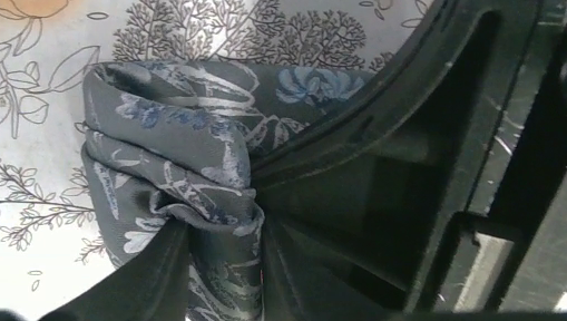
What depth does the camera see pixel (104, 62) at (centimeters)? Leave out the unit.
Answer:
15.0
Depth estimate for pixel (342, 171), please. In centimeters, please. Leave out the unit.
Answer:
13.0
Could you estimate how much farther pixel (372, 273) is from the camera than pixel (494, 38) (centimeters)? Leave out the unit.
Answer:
4.2
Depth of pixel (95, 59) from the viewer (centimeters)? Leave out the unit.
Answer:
14.9
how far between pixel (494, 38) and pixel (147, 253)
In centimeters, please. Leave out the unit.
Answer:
8.3
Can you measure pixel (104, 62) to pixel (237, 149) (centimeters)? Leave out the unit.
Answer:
5.8
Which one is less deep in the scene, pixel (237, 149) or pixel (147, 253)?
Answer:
pixel (147, 253)
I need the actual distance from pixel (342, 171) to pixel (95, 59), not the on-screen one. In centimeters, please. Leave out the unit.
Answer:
8.6
